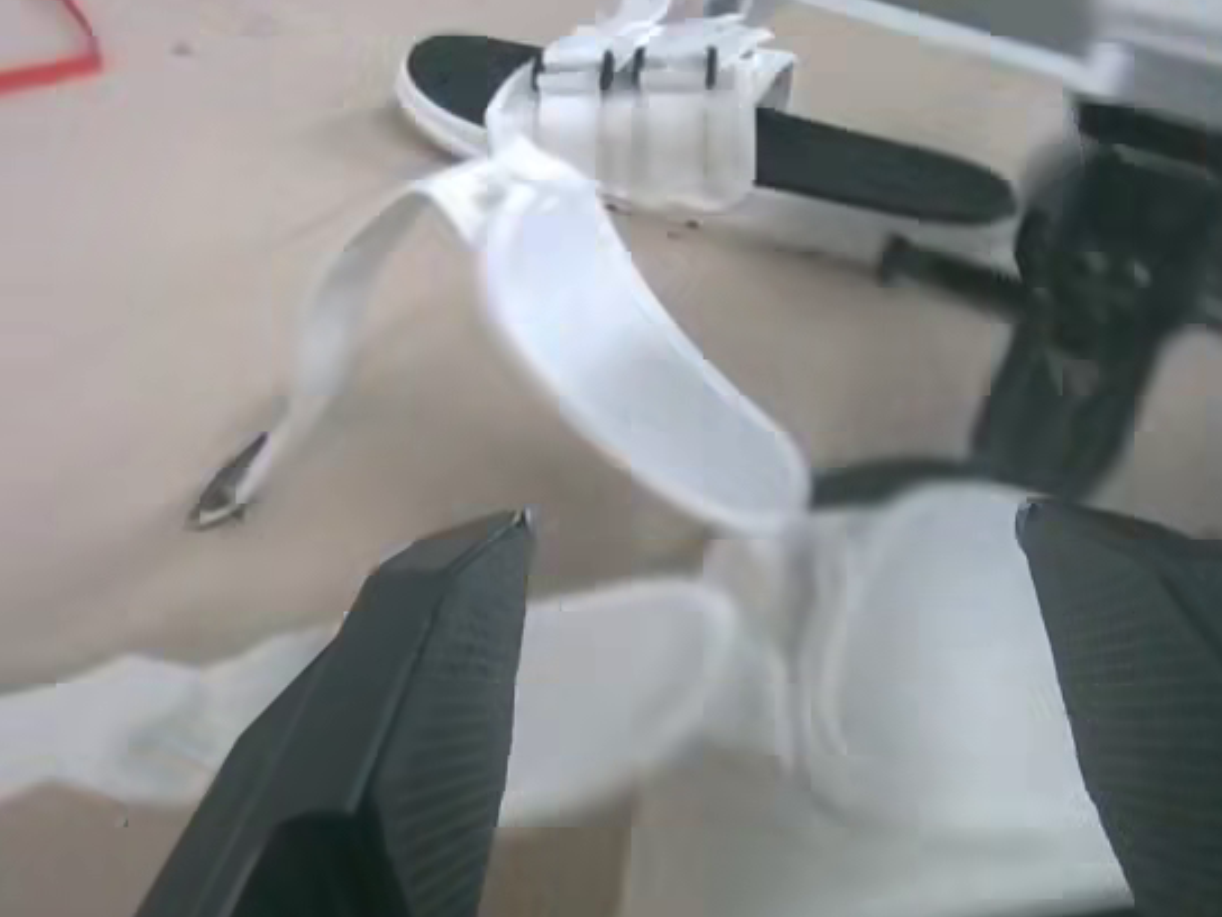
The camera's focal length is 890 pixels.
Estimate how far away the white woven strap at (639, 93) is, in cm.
33.8
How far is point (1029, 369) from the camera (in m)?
0.213
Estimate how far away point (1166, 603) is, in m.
0.071
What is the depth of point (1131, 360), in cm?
20.2
